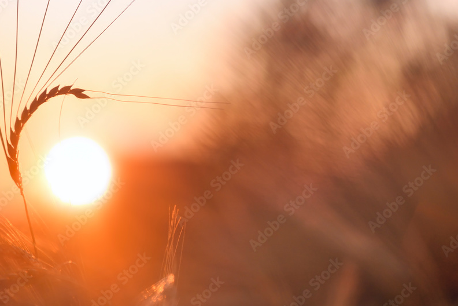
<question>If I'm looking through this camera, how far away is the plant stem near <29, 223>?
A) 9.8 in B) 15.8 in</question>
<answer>A)</answer>
